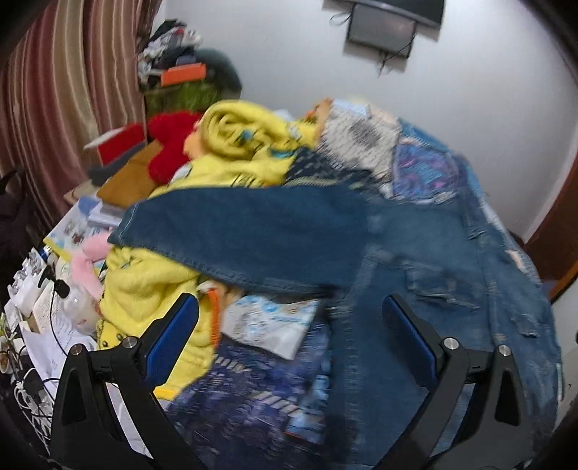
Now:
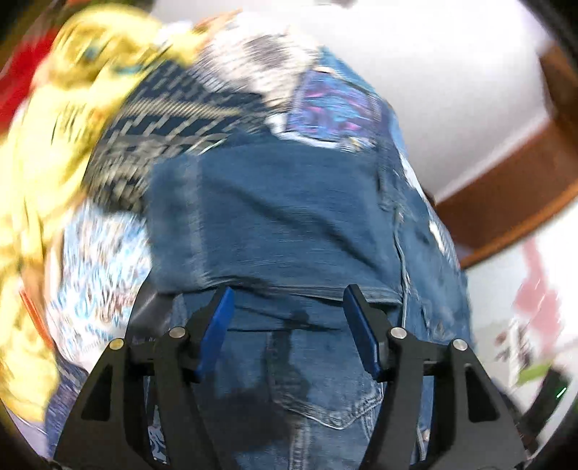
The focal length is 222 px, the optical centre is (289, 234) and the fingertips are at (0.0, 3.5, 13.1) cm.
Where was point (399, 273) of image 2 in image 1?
[485, 287]
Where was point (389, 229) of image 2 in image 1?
[475, 252]
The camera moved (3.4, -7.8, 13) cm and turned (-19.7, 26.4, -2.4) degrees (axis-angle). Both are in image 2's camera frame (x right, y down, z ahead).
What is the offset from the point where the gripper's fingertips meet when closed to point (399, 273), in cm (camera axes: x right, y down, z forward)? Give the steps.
Same point in image 1: (485, 287)
Lens distortion: too large to triangulate
Estimated depth: about 26.0 cm
Right of the camera: about 14.1 cm
Down from the camera: about 4.9 cm
From the fingertips = (right, down, depth) - fingertips = (14.1, 4.9, 26.0) - (0.0, 3.5, 13.1) = (14.1, 1.4, 12.9) cm
Between the fingers? no
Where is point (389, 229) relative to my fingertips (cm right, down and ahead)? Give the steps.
Same point in image 1: (475, 252)
Lens distortion: too large to triangulate
Estimated depth: about 29.8 cm
Right of the camera: about 14.4 cm
Down from the camera: about -0.8 cm
From the fingertips = (right, down, depth) - fingertips = (14.4, -0.8, 29.8) - (0.0, 3.5, 13.1) = (14.4, -4.3, 16.7) cm
Between the fingers? no
